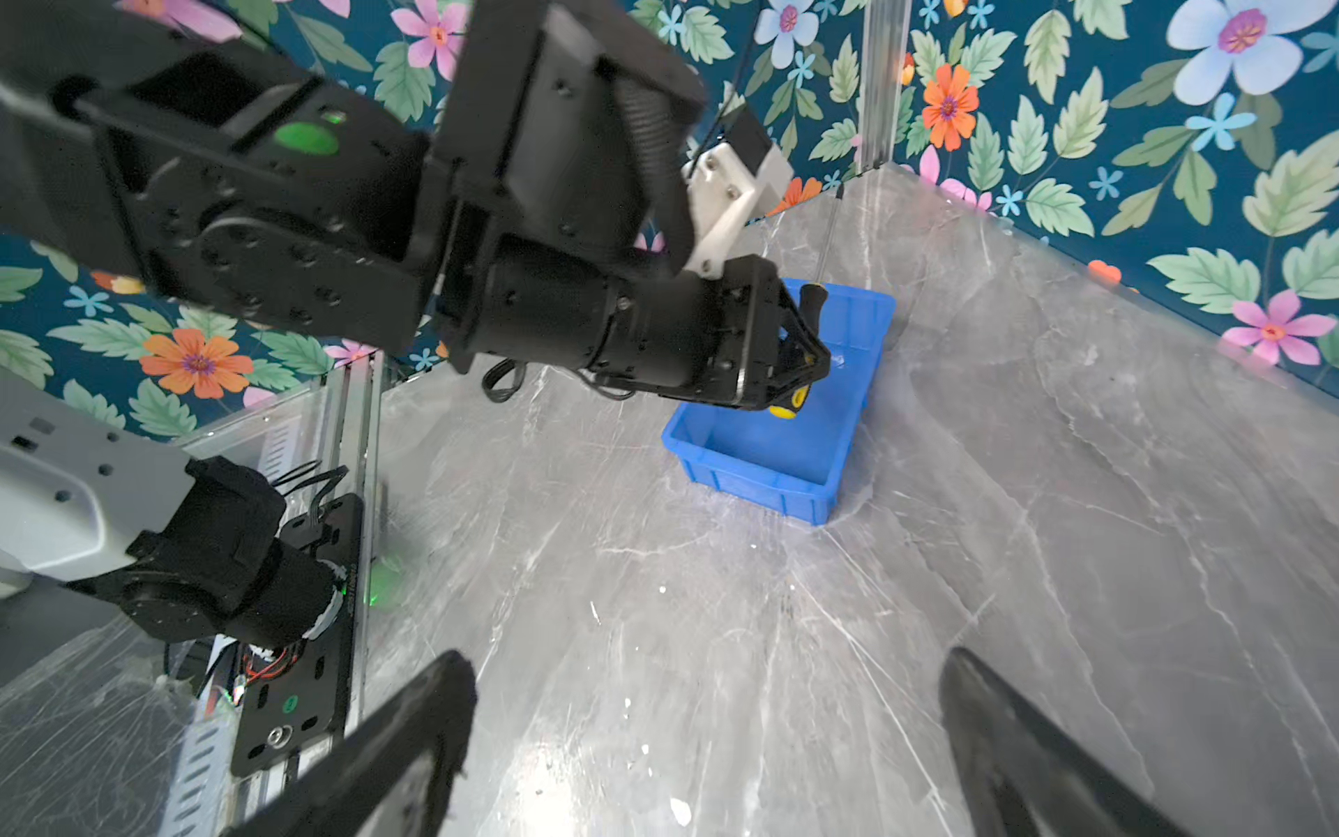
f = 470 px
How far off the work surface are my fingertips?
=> 23.2 cm
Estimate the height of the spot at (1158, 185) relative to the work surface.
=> 7.4 cm
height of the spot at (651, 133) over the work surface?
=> 28.3 cm
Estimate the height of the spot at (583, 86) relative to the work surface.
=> 29.7 cm
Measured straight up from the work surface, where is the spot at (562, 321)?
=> 22.8 cm
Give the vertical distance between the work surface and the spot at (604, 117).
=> 28.9 cm
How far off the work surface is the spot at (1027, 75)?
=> 12.4 cm
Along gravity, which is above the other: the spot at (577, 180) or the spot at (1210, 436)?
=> the spot at (577, 180)
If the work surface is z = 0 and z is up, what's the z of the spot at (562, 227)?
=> 26.5 cm
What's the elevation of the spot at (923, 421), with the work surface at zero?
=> 0.0 cm
